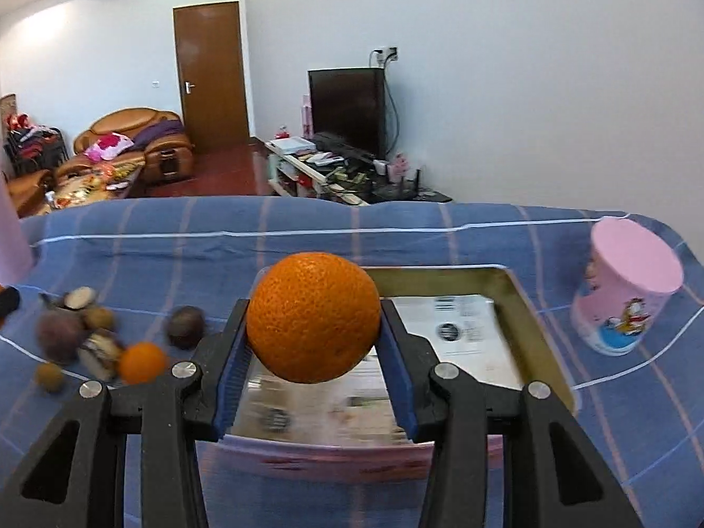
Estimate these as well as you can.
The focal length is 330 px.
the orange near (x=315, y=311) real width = 42 millimetres
